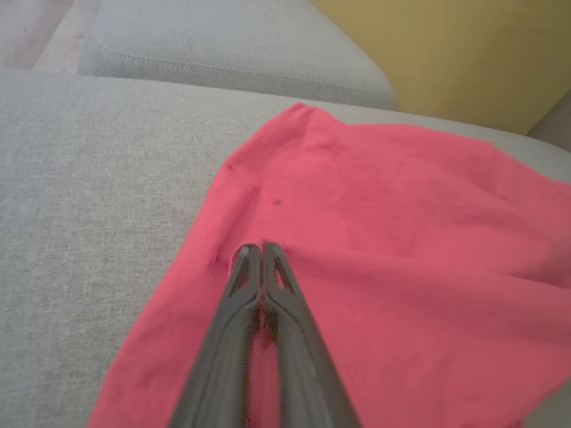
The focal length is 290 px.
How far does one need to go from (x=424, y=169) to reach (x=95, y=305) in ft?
0.658

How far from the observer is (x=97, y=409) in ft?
0.262

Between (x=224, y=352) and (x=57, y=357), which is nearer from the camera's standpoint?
(x=224, y=352)

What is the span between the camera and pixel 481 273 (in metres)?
0.143

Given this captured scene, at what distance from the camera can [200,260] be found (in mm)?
120

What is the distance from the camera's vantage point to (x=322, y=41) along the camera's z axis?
571 millimetres

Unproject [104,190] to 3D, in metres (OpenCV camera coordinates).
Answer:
(-0.103, -0.014, 0.158)

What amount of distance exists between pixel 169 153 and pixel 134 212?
58mm

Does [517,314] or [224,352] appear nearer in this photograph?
[224,352]

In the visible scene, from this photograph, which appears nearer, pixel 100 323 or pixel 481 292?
pixel 100 323

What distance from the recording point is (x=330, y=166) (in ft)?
0.652

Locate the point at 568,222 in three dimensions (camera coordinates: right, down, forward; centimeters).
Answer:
(20.1, 0.6, 21.4)

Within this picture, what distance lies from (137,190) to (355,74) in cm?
49.9

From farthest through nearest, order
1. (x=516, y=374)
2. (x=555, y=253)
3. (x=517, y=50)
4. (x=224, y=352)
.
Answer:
(x=517, y=50) > (x=555, y=253) > (x=516, y=374) > (x=224, y=352)

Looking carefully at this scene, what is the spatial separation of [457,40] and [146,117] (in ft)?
1.842

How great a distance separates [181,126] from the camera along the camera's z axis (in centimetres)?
22.3

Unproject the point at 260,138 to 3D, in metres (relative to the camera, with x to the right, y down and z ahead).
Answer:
(-0.017, -0.049, 0.190)

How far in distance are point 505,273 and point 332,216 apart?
0.097m

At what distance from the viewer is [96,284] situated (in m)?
0.121

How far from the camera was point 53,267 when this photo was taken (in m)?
0.120

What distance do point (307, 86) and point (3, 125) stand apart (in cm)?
41.6

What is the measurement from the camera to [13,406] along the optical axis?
86mm

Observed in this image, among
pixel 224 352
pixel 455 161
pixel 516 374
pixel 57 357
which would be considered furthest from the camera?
pixel 455 161
